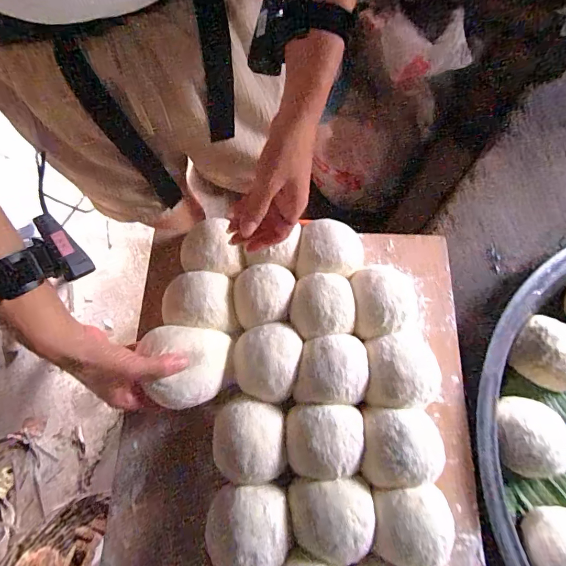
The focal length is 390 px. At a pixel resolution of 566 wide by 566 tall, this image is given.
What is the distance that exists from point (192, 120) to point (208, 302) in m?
0.223

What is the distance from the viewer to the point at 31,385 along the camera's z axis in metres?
1.168

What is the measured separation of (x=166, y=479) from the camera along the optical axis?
0.458 m

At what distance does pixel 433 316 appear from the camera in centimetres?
51.8

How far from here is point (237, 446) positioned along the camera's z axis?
42.0cm

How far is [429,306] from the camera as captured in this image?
522mm

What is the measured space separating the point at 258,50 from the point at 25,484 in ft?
4.148

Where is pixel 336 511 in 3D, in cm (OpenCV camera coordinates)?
(5.2, 22.5, 39.8)

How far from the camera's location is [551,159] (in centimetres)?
61.3

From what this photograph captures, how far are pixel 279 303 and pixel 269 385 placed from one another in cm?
9.5

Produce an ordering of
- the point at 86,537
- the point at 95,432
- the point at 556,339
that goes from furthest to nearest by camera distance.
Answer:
the point at 95,432, the point at 86,537, the point at 556,339

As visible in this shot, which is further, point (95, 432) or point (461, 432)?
point (95, 432)

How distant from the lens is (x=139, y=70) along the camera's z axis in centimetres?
38.5

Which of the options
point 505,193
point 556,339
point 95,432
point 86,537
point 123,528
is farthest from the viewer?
point 95,432

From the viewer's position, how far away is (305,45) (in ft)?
1.123

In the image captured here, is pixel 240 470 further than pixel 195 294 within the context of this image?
No

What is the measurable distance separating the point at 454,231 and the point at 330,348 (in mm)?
282

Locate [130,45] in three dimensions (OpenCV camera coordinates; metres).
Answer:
(-0.150, -0.234, 0.365)

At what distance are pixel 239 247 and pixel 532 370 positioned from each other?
1.458 feet

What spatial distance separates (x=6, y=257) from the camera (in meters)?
0.335

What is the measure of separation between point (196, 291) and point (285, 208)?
0.153m

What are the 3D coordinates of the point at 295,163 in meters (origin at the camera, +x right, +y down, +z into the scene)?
(0.011, -0.115, 0.362)

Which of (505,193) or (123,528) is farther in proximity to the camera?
(505,193)
